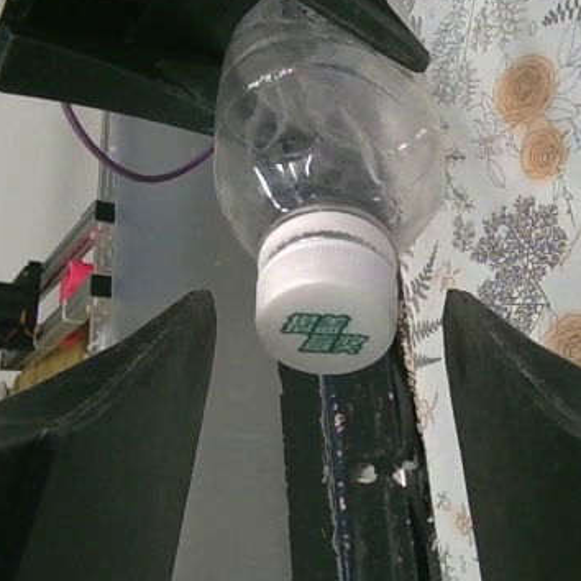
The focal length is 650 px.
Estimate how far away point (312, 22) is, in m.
0.203
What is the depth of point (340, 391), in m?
0.440
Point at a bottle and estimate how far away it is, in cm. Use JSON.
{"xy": [329, 155], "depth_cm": 15.1}
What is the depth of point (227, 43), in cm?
25.9
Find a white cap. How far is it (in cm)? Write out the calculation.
Location: (325, 304)
Edge pixels: (326, 212), (326, 373)
Apparent size = 373 − 212 = 161 px
Actual size ≈ 3.4 cm
Depth = focal length × actual size ÷ apparent size = 650 × 3.4 ÷ 161 = 13.7 cm
